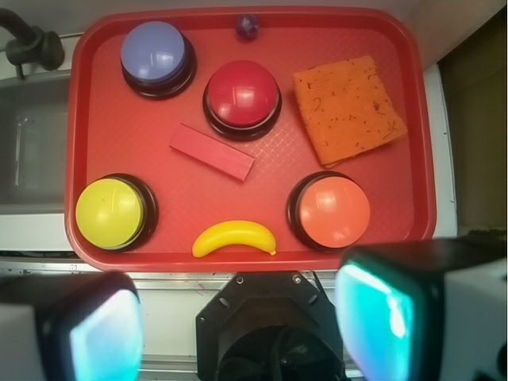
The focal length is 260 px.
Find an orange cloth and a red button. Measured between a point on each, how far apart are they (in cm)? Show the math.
Orange cloth: at (349, 107), depth ~ 28.6 cm
Red button: at (241, 97), depth ~ 27.0 cm
Gap in the image plane ~ 12.0 cm
Depth gap = 28.6 - 27.0 = 1.6 cm
Total distance = sqrt(gap in the image plane**2 + depth gap**2) = sqrt(12.0**2 + 1.6**2) = 12.1 cm
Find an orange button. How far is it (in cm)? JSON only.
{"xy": [332, 211], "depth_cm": 26.4}
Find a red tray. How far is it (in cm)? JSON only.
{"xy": [88, 96], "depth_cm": 30.3}
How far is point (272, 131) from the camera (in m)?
0.303
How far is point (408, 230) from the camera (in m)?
0.298
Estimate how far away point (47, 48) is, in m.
0.285
